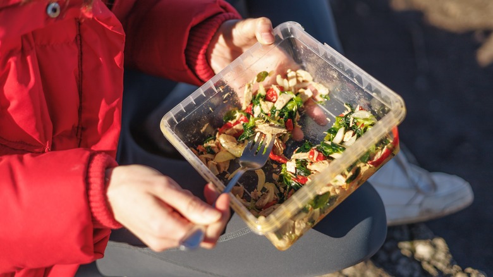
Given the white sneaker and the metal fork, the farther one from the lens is the white sneaker.
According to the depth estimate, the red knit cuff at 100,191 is 0.604 m from the camera.
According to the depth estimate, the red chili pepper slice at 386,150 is 0.671 m from the camera.
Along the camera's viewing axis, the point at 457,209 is 0.918 m out.
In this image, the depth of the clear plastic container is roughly 0.722 m.
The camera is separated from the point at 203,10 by 0.759 m.
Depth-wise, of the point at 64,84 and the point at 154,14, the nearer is the point at 64,84.
